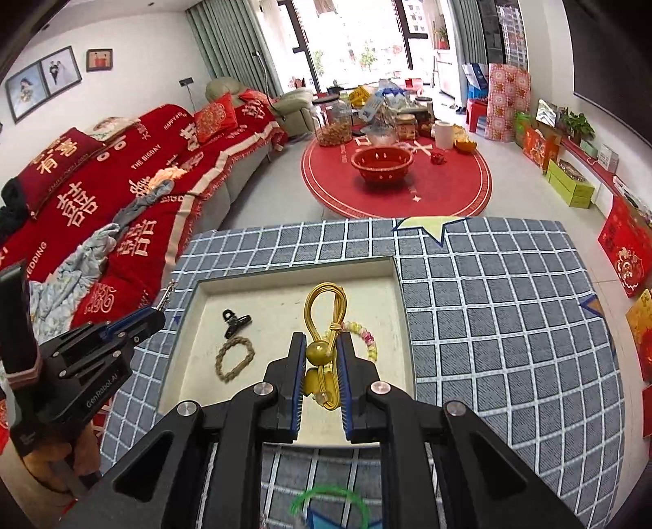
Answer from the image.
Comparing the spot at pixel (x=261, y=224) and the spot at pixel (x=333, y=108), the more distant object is the spot at pixel (x=261, y=224).
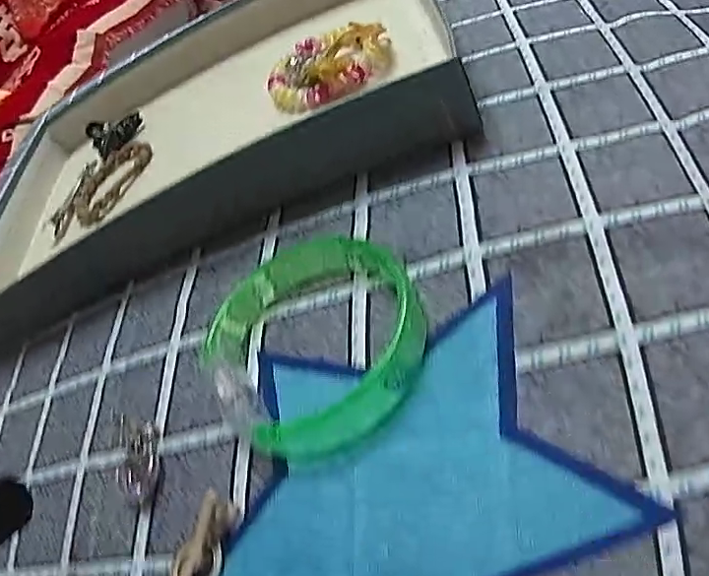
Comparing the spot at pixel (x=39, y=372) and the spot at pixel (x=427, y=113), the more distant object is the spot at pixel (x=39, y=372).
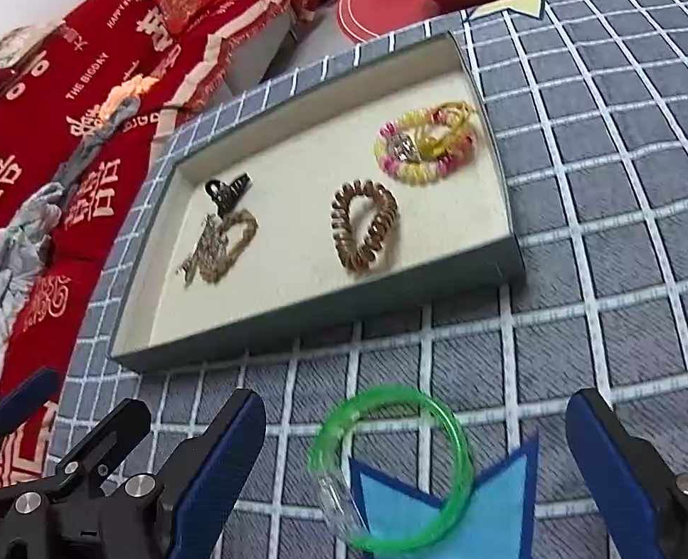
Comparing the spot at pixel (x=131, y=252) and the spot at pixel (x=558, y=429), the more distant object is the spot at pixel (x=131, y=252).
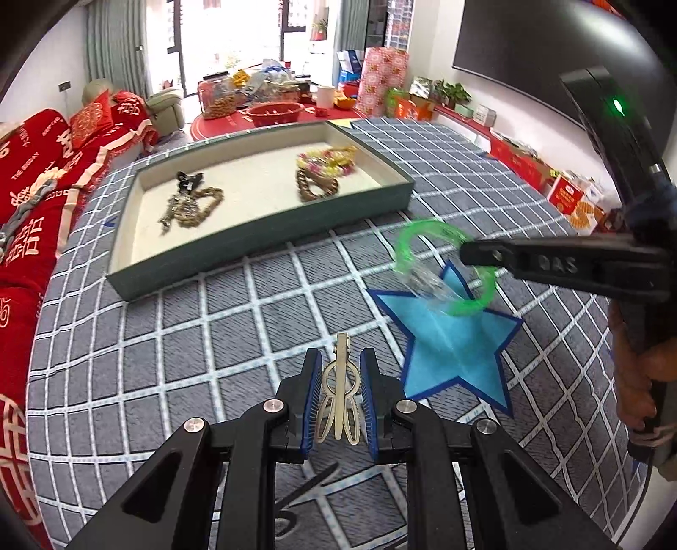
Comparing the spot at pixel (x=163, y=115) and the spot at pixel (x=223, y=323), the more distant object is the spot at pixel (x=163, y=115).
